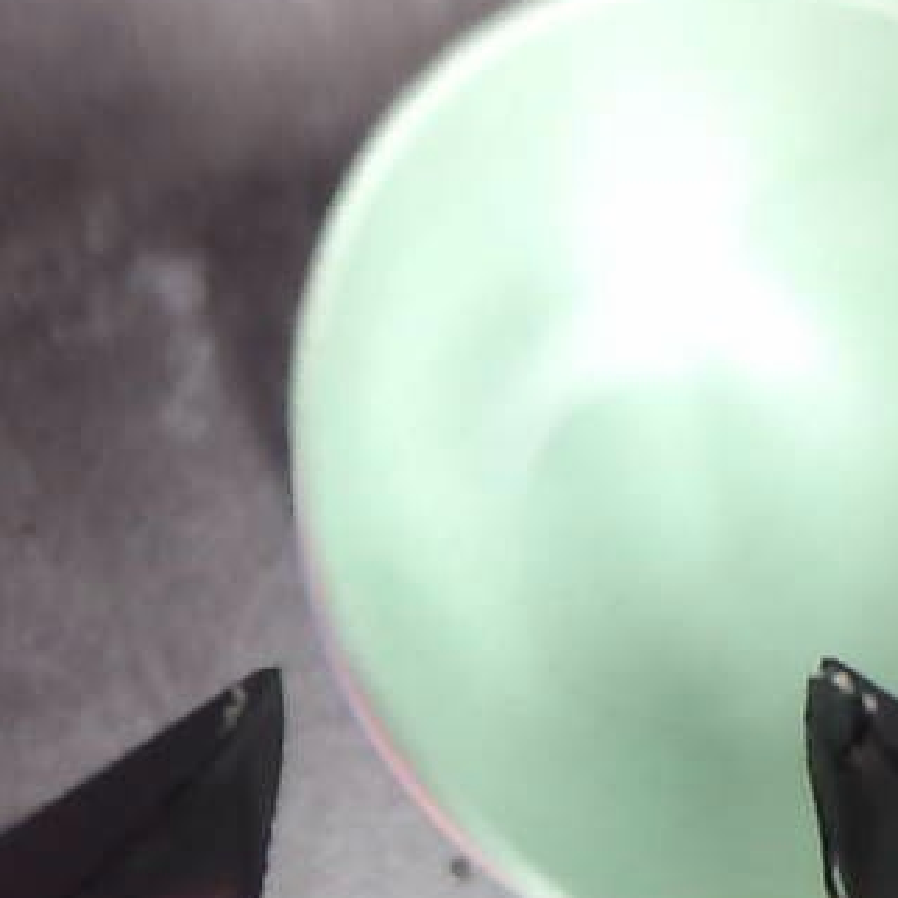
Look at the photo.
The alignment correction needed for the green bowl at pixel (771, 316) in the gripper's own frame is 4.8cm to the right and 0.4cm up.
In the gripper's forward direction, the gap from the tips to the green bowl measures 14.8cm.
